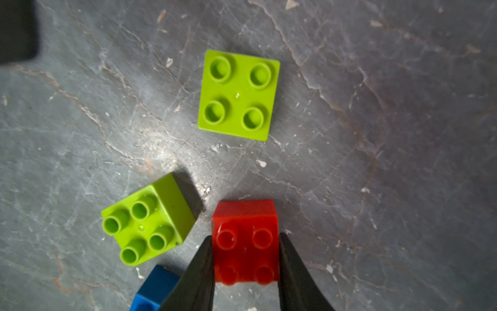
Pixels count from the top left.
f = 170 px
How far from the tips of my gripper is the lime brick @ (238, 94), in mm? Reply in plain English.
From the fingertips, the distance to the lime brick @ (238, 94) comes to 76 millimetres.
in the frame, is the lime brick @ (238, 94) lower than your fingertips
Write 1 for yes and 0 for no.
0.
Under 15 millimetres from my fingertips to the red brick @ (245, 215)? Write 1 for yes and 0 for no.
0
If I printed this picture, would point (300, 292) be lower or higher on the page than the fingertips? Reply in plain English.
Point (300, 292) is lower in the picture.
